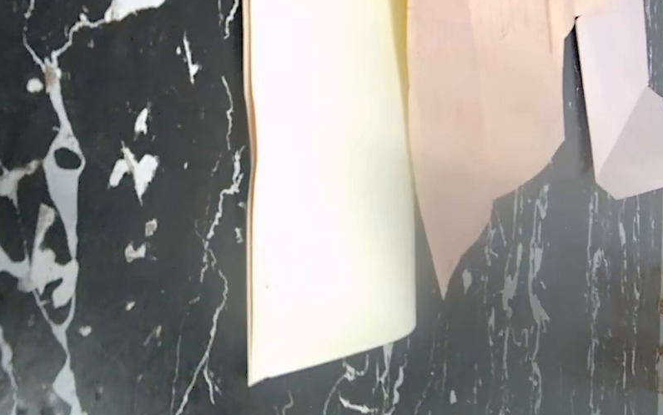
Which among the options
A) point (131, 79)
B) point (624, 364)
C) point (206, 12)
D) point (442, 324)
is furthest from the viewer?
point (624, 364)

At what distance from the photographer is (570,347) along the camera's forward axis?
454 mm

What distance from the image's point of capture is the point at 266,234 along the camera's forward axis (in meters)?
0.175

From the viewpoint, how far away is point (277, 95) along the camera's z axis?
0.177 metres

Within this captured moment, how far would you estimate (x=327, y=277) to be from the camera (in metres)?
0.205

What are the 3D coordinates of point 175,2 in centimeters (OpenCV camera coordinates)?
(-4.0, -5.0, 13.9)

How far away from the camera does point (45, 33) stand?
0.107 meters

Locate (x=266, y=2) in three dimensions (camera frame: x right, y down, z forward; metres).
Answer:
(-0.020, -0.059, 0.170)

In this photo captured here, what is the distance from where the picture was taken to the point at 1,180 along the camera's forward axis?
0.100m

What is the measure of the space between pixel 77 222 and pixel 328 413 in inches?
4.82

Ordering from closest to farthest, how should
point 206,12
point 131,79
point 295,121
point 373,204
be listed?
point 131,79, point 206,12, point 295,121, point 373,204

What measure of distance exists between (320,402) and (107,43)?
13.6cm

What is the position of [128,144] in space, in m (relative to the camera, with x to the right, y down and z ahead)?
(-0.048, -0.014, 0.128)

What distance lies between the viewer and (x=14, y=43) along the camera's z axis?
3.96 inches

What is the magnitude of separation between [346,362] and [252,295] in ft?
0.198

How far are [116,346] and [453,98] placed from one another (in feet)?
0.664

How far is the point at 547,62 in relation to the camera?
0.392 metres

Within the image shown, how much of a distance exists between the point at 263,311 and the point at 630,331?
509mm

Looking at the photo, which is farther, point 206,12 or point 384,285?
point 384,285

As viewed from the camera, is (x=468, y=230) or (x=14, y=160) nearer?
(x=14, y=160)

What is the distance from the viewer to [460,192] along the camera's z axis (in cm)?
29.4

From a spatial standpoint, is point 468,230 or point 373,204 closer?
point 373,204

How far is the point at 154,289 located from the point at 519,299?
0.893 ft
